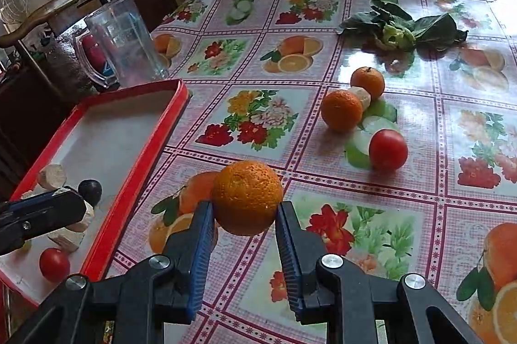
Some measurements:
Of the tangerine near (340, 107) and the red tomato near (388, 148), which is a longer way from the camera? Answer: tangerine
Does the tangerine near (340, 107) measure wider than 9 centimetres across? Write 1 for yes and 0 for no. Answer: 0
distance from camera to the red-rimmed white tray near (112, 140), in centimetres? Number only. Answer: 34.1
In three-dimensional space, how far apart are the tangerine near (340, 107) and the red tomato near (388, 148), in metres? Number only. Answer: 0.056
